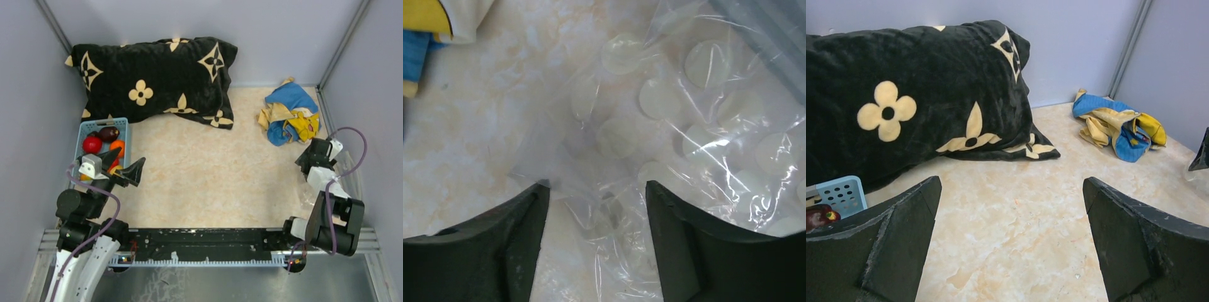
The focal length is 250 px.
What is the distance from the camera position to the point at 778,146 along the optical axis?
17.2cm

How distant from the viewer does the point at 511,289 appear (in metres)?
0.088

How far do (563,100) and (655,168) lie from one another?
82 millimetres

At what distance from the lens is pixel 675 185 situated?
179mm

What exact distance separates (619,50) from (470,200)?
158 millimetres

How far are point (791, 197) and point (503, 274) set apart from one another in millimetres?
192

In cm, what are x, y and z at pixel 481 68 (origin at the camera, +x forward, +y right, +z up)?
(17.8, -9.0, 6.2)

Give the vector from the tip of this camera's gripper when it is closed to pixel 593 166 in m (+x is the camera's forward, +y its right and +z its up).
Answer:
(0.032, -0.004, 0.010)

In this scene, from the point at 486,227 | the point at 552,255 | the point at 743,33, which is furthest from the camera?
the point at 552,255

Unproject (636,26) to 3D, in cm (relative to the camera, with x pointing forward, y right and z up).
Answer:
(16.9, 2.2, 8.8)

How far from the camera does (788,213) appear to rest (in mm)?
176

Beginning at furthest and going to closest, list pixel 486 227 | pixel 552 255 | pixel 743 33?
pixel 552 255 > pixel 743 33 > pixel 486 227

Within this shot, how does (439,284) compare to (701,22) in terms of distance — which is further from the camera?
(701,22)

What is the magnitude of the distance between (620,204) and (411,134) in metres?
0.168

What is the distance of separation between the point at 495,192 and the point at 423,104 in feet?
0.277

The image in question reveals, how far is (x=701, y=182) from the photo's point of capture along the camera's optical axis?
6.97 inches

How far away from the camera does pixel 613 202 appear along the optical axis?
18.2 cm

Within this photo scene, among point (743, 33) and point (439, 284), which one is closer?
point (439, 284)

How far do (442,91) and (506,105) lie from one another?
0.051 m

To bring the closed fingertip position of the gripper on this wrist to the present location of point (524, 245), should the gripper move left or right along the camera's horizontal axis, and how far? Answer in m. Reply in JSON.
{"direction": "left", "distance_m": 0.030}

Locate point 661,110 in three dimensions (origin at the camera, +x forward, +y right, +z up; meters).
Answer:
(0.174, 0.040, 0.030)

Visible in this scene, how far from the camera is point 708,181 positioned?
17.7cm

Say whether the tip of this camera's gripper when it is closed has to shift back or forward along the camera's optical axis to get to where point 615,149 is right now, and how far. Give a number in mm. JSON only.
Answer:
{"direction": "forward", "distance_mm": 30}

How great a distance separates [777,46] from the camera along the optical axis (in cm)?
16.5

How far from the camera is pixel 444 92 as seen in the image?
181mm

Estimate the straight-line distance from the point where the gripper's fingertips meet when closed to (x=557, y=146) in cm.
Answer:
5.1

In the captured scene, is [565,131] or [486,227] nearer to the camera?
[486,227]
